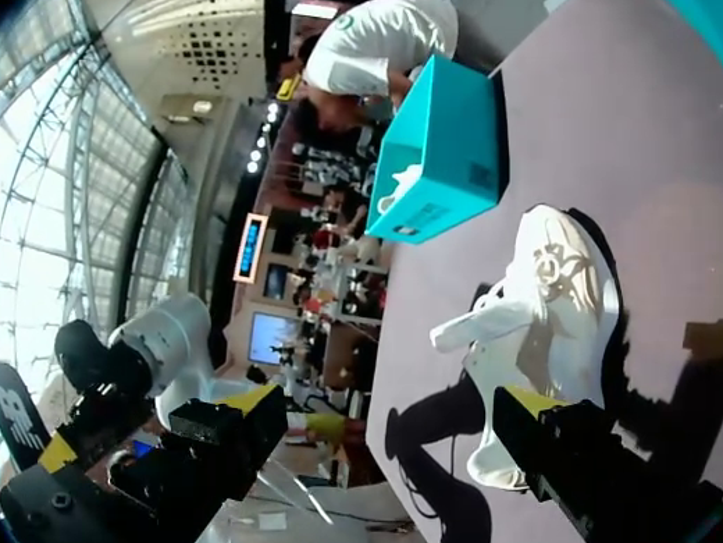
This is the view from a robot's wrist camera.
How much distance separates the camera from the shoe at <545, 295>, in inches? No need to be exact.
8 inches or so.
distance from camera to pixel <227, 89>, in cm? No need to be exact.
Maybe 541 centimeters.
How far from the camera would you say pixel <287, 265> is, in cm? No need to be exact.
About 629 centimeters from the camera.
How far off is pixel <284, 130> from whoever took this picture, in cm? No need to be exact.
Depth: 541 centimeters.
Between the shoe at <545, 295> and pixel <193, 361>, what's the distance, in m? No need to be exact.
Approximately 0.42 meters.
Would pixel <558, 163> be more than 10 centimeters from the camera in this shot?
yes
